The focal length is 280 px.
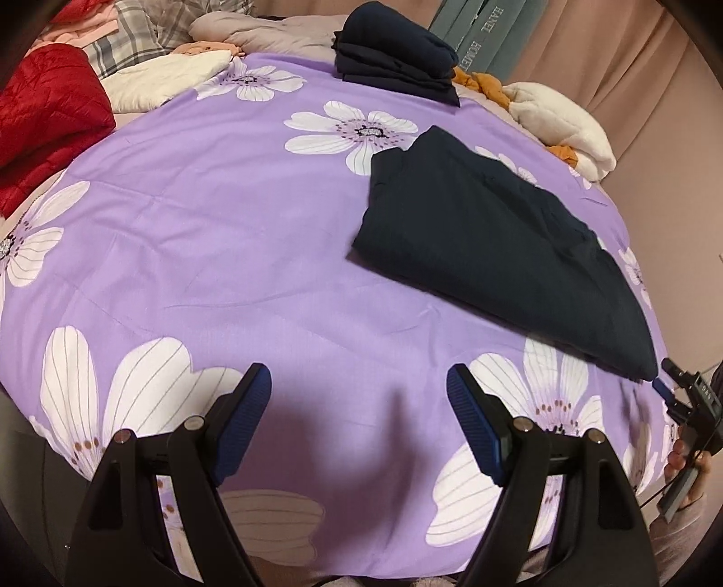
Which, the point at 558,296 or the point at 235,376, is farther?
the point at 558,296

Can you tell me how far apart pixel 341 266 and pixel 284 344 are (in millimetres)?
77

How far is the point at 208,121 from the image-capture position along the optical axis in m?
0.27

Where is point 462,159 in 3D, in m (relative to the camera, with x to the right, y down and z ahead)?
(0.140, -0.190, 0.335)

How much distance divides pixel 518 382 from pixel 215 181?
1.069 feet

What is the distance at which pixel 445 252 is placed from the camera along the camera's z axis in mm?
211

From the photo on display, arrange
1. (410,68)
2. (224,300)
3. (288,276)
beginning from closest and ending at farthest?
(224,300)
(288,276)
(410,68)

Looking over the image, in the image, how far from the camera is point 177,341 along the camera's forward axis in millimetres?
143

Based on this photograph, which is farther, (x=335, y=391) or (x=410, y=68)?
(x=410, y=68)

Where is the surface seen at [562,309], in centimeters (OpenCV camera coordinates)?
(20.2, 1.4, 22.7)

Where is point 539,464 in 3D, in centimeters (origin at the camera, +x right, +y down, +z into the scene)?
(4.7, 4.5, 5.3)

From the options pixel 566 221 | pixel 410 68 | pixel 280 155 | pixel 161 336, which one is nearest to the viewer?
pixel 161 336

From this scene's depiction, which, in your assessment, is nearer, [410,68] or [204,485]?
[204,485]

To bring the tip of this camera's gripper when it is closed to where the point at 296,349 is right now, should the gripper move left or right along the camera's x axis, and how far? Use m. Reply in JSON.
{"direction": "left", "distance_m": 0.039}

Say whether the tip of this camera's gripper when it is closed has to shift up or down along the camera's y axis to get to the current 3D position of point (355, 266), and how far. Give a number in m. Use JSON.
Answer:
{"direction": "up", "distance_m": 0.058}

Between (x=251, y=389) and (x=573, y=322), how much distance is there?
0.29 m

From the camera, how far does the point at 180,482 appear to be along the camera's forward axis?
46 millimetres

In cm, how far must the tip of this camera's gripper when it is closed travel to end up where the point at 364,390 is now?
3.9

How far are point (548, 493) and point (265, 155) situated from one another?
1.419 ft

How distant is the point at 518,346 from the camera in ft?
0.72

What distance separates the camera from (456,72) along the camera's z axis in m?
0.70

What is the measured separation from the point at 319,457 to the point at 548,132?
1.01 meters

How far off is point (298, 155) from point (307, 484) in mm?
309

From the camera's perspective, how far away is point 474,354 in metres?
0.20

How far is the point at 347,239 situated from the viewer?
0.753 feet

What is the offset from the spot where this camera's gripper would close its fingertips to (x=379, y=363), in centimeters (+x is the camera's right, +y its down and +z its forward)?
(1.2, 0.8, 4.4)

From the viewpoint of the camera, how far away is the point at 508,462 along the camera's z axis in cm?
6.3
